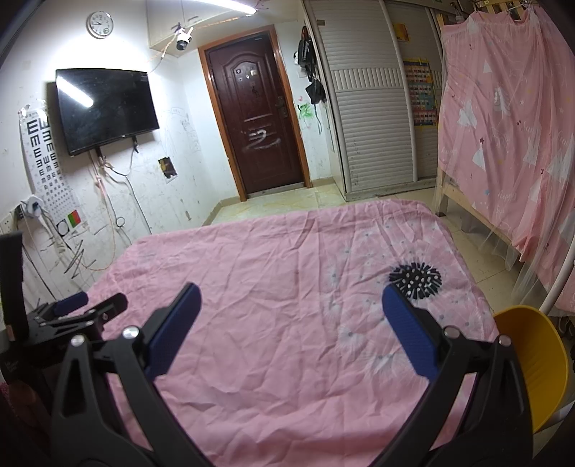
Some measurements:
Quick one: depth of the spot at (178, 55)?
175.9 cm
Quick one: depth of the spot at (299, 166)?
260.9 cm
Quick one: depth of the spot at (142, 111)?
122.8 cm
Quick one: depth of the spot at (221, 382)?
13.4 cm
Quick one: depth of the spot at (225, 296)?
22.5 cm
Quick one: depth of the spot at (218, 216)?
249.3 cm
